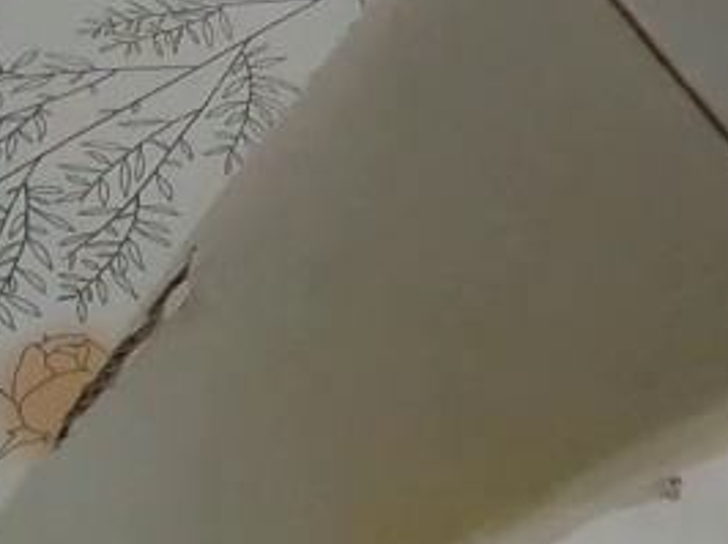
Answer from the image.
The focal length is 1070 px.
Say the depth of the spot at [702, 411]. (in m) Round it. Answer: 0.07 meters
If you stretched a string from the spot at [559, 261] straight to the spot at [359, 337], how long would it be, in m? Round it. Answer: 0.02 meters
Which is the closer of the two, the spot at [559, 261] or the spot at [387, 504]? Answer: the spot at [559, 261]
If you stretched a string from the spot at [576, 315] straight to the spot at [702, 411], how long would it be, in m? Round it. Answer: 0.01 meters
Depth to the spot at [351, 463], please. (in m) Round it. Answer: 0.09 meters
Can you tell how far the spot at [359, 337] is from the camera, in m? Round it. Answer: 0.08 meters
camera to the spot at [496, 299] distance pls
(in m) Round it. Answer: 0.07 meters
Judge whether the spot at [576, 315] lies more than 0.1 meters away from the camera. Answer: no
